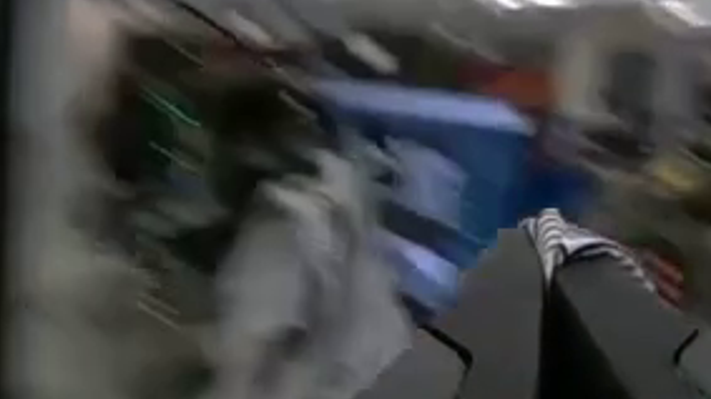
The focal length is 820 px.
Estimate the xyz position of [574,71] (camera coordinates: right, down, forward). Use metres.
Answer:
(1.498, -0.872, 5.394)

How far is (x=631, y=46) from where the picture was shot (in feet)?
17.410

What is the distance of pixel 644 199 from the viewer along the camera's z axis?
537.0 cm

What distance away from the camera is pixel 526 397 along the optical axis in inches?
2.58

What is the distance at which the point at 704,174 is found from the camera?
522.1 cm

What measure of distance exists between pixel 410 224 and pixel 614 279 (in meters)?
1.265

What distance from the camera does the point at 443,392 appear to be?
0.213ft

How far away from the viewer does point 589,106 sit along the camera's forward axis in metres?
5.391

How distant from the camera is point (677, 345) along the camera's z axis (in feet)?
0.230

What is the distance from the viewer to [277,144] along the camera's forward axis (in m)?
0.531

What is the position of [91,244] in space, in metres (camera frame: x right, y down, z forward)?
(-1.493, 0.246, 4.959)

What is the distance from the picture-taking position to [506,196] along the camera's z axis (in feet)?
3.650

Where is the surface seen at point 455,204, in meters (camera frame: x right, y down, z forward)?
(0.154, 0.007, 1.223)

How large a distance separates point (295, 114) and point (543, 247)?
18.82 inches

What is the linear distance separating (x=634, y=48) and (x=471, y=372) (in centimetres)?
566.1
